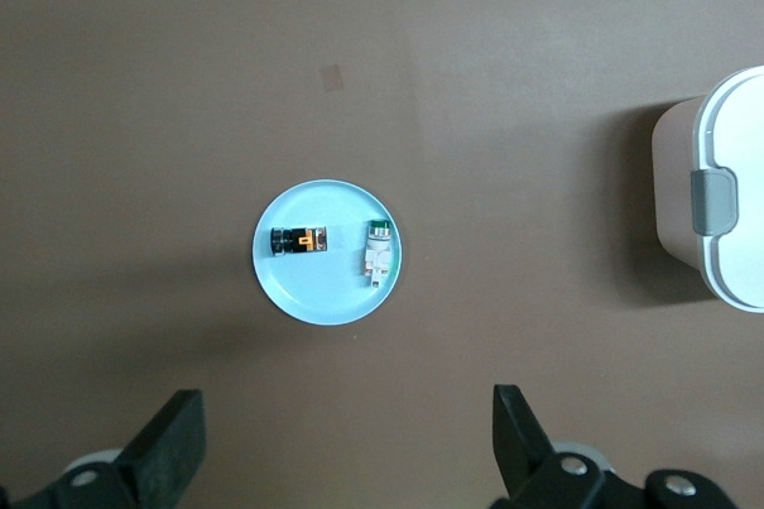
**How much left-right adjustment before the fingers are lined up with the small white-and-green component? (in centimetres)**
right: 0.5 cm

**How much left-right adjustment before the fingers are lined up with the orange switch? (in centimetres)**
left: 9.2 cm

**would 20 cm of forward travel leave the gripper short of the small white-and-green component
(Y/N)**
Y

